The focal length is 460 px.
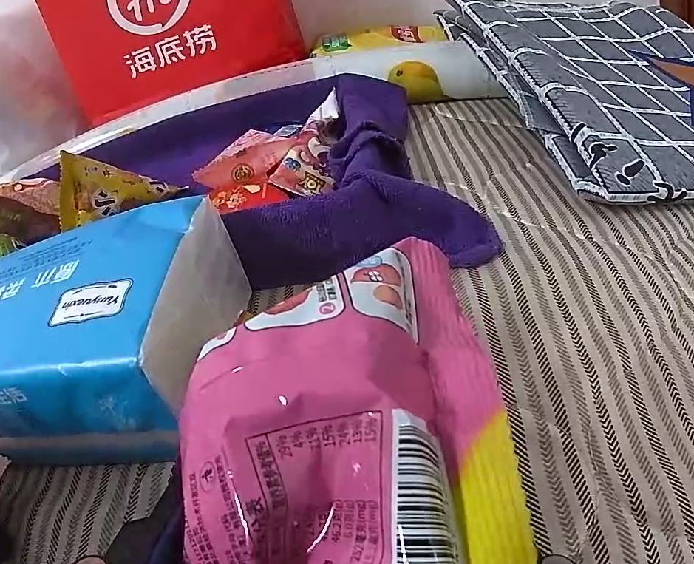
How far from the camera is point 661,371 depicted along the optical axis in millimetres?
133

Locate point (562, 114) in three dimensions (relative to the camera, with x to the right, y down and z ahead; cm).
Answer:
(11.8, -9.6, 22.0)

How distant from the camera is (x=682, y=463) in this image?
0.347 feet

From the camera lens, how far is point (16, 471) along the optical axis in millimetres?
143

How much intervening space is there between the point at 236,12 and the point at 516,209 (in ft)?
0.98

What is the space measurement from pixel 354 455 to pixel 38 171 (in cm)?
44.0

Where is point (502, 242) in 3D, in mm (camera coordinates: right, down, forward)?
(69, -19, 196)

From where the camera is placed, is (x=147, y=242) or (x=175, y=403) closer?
(x=175, y=403)

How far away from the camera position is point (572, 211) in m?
0.21

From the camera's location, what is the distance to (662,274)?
0.555 feet

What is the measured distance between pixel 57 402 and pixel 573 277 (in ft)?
0.64

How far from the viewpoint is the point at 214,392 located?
0.08 metres

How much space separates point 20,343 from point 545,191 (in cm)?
24.9

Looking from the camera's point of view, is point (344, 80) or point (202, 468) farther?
point (344, 80)

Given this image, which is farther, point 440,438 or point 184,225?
point 184,225

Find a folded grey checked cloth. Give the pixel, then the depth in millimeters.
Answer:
(625, 86), 268 millimeters

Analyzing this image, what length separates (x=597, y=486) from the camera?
0.11 m

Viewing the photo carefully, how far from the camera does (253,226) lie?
0.597 feet
